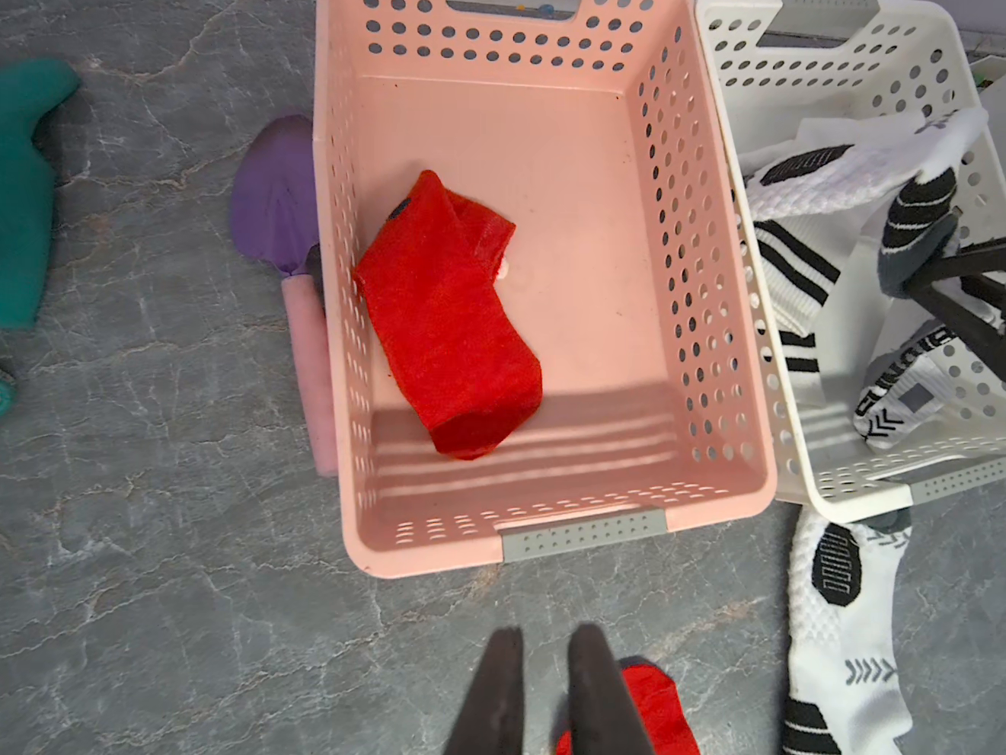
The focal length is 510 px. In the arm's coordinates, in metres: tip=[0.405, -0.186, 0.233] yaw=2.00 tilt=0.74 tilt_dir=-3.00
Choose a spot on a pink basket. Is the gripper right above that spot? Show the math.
Pink basket: pixel (557, 117)
Where the gripper would land: (457, 567)
Error right in the image ≈ 0.068 m
Error up in the image ≈ 0.270 m
Image right, in the arm's axes = (cos(yaw), sin(yaw)) = (cos(2.00), sin(2.00)) = (-0.416, 0.909)
Image up, in the arm's axes = (-sin(yaw), cos(yaw)) = (-0.909, -0.416)
Move = error right * image right + error up * image up = 0.068 * (-0.416, 0.909) + 0.270 * (-0.909, -0.416) = (-0.274, -0.051) m
Target = tip + move = (0.405, -0.186) + (-0.274, -0.051) = (0.131, -0.237) m
Length of the move = sqrt((-0.274)^2 + (-0.051)^2) = 0.279 m
Lined up (within 0.02 m)? 0.279 >= 0.02, so no
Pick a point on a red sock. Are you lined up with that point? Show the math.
Red sock: pixel (461, 362)
Where the gripper would land: (457, 567)
Error right in the image ≈ 0.004 m
Error up in the image ≈ 0.098 m
Image right, in the arm's axes = (cos(yaw), sin(yaw)) = (cos(2.00), sin(2.00)) = (-0.416, 0.909)
Image up, in the arm's axes = (-sin(yaw), cos(yaw)) = (-0.909, -0.416)
Move = error right * image right + error up * image up = 0.004 * (-0.416, 0.909) + 0.098 * (-0.909, -0.416) = (-0.091, -0.037) m
Target = tip + move = (0.405, -0.186) + (-0.091, -0.037) = (0.314, -0.223) m
Length of the move = sqrt((-0.091)^2 + (-0.037)^2) = 0.098 m
Lined up (within 0.02 m)? 0.098 >= 0.02, so no
